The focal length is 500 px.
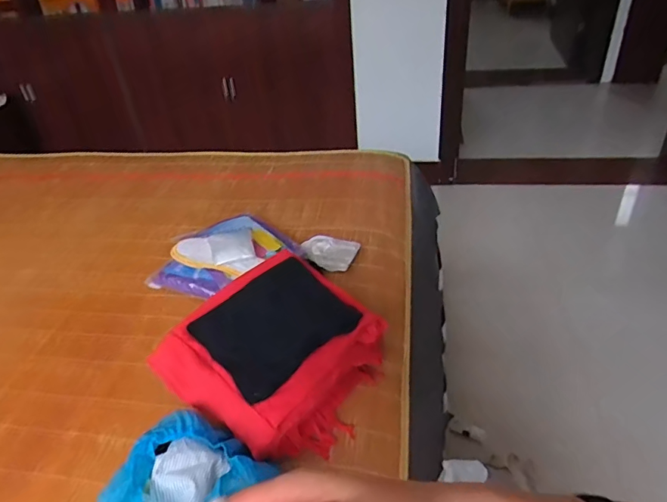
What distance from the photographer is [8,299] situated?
100.9cm

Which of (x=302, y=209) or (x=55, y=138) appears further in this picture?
(x=55, y=138)

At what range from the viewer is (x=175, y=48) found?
7.121ft

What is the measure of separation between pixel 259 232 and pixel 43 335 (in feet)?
1.459

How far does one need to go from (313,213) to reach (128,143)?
162.7 cm

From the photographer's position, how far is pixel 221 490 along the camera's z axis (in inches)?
21.02

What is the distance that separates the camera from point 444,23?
6.322 ft

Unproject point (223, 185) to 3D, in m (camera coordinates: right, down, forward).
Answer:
(-0.300, -0.179, 1.357)

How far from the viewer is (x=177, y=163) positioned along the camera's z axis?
1.510 metres

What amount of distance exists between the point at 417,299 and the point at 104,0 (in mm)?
2278

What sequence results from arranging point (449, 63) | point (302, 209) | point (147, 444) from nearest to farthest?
point (147, 444) → point (302, 209) → point (449, 63)

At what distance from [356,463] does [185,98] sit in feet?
6.574

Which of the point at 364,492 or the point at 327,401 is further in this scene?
the point at 327,401

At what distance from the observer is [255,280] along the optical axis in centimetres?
75.3

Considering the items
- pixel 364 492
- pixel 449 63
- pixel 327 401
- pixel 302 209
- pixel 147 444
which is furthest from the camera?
pixel 449 63

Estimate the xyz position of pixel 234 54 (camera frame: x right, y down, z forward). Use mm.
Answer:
(-417, -825, 2087)

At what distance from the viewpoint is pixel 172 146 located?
2399mm

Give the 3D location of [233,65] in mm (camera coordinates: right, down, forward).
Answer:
(-426, -787, 2113)

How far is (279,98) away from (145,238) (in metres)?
1.174

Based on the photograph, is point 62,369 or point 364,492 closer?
point 364,492

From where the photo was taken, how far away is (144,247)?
3.628ft

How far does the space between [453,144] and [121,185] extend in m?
1.500

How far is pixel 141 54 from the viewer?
86.82 inches
